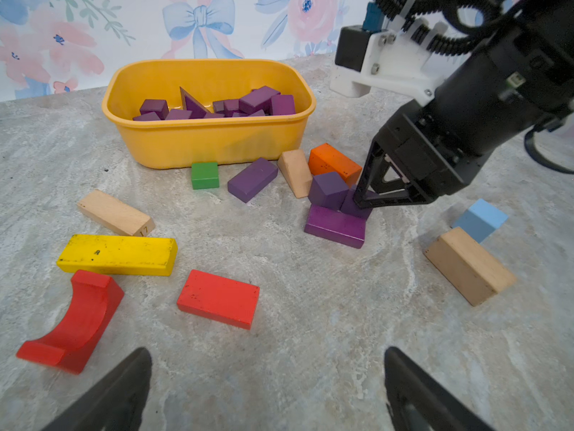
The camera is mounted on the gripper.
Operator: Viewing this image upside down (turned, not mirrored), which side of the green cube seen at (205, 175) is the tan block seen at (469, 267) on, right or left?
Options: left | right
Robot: left
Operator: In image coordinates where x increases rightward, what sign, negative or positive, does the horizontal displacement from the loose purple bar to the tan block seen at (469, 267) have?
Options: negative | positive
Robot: positive
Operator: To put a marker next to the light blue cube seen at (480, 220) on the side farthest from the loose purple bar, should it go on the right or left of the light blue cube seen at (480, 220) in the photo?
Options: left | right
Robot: right
